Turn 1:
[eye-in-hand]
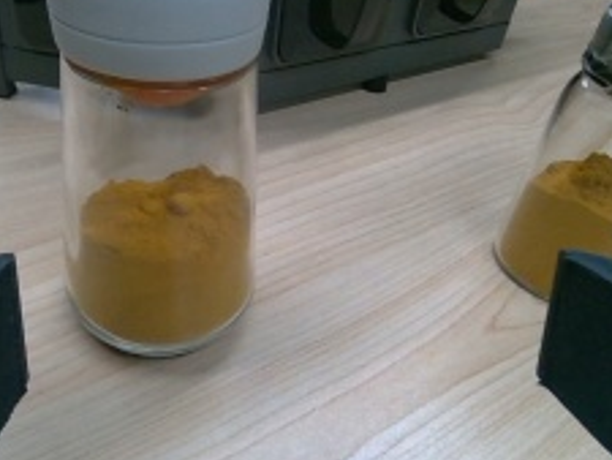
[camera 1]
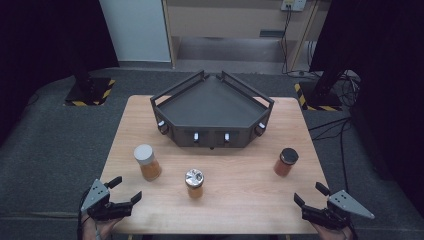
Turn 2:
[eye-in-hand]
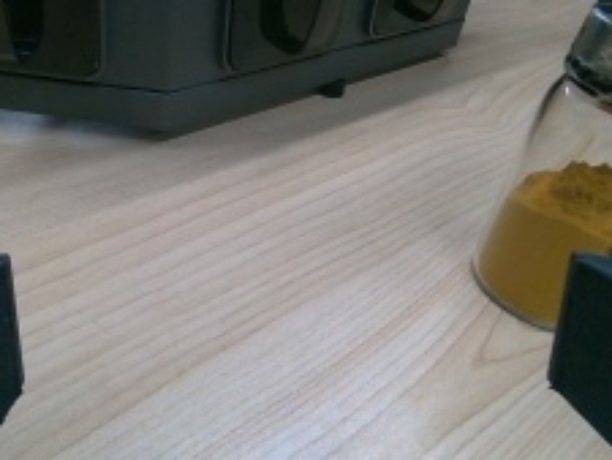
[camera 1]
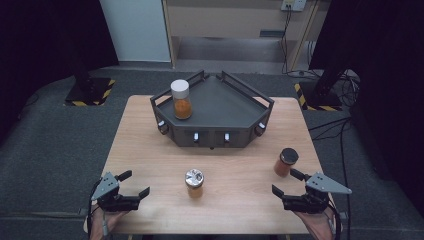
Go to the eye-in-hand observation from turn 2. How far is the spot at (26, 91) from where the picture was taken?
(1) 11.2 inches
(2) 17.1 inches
1

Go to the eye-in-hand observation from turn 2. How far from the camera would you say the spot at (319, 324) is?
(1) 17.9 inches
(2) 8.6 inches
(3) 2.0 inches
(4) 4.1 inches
2

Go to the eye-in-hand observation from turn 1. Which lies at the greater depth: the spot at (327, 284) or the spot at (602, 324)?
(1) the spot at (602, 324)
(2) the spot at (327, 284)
2

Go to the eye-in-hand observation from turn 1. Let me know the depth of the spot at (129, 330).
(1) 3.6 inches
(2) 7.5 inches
2

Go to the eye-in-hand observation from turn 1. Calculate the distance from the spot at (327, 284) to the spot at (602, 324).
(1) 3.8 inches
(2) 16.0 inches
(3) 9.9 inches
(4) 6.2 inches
4

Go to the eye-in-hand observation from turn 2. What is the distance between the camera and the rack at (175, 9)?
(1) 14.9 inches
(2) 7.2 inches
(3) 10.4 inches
3

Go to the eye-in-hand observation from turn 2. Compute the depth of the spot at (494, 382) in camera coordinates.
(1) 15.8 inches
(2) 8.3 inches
2

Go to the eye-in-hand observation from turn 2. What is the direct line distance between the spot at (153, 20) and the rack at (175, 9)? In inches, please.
0.4 inches

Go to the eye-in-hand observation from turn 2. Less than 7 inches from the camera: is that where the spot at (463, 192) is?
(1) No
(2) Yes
1

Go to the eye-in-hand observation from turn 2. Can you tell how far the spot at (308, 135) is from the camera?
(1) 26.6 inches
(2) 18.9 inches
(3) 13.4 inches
3

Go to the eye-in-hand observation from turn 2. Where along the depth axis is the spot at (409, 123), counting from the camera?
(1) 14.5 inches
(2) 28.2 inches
1

